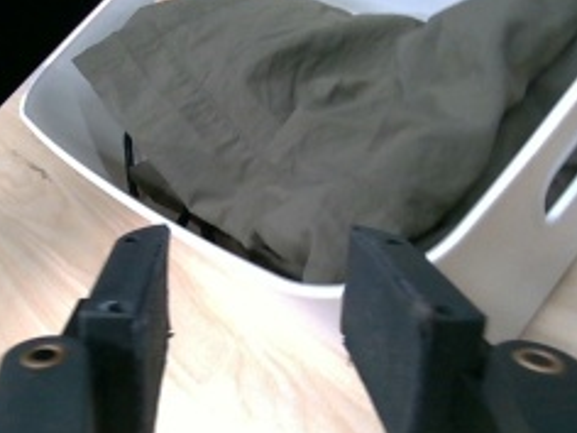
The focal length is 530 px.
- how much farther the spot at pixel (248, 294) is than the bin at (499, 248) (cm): 11.7
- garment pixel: (321, 106)
